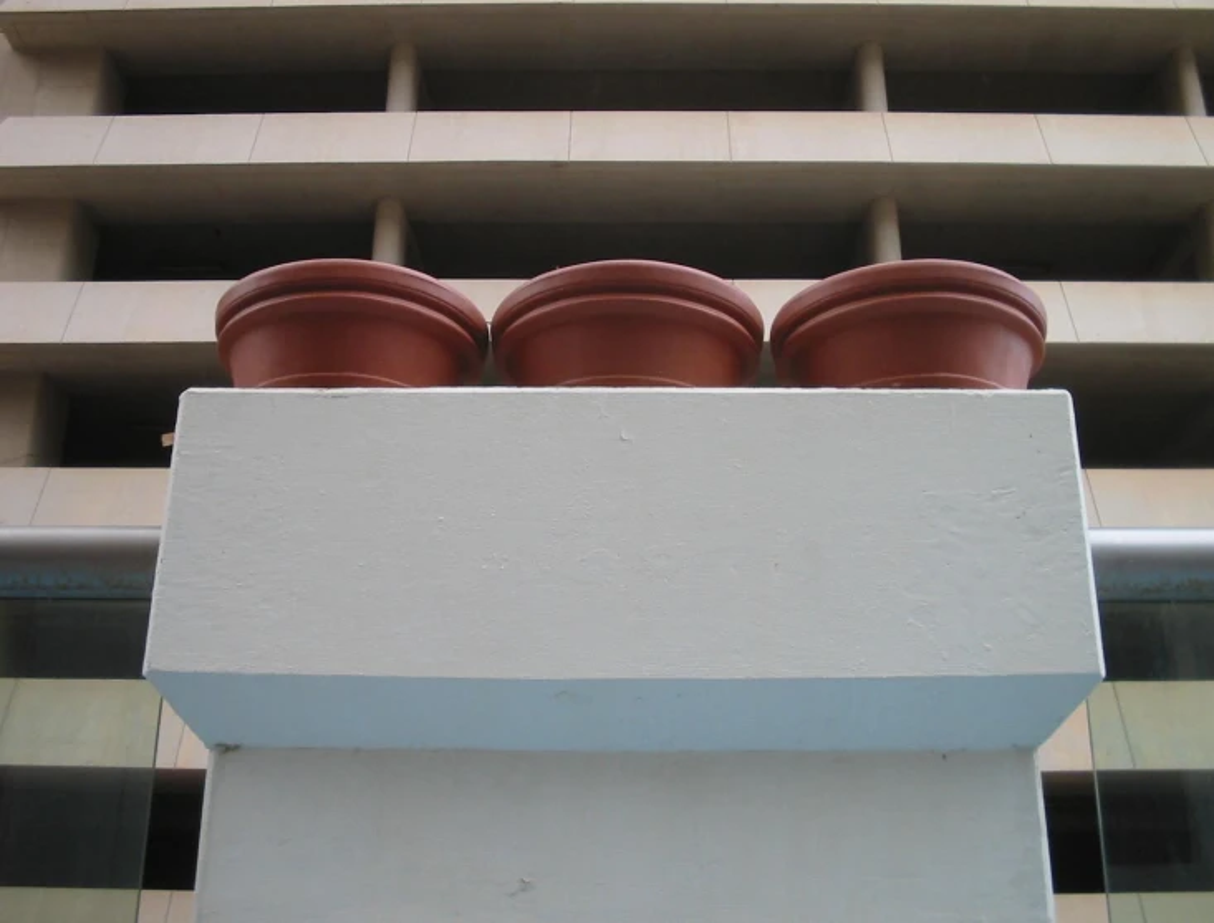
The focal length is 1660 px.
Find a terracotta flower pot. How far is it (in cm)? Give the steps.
Location: (911, 330)
Edge pixels: (772, 333), (1044, 323)
Span in pixels = √((1044 - 772)² + (333 - 323)²) = 272 px
True span ≈ 40.0 cm
Depth = focal length × true span / span in pixels = 1660 × 40.0 / 272 = 244.1 cm
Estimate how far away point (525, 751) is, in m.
2.27
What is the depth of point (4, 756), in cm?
269.1
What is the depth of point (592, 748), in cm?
226.9
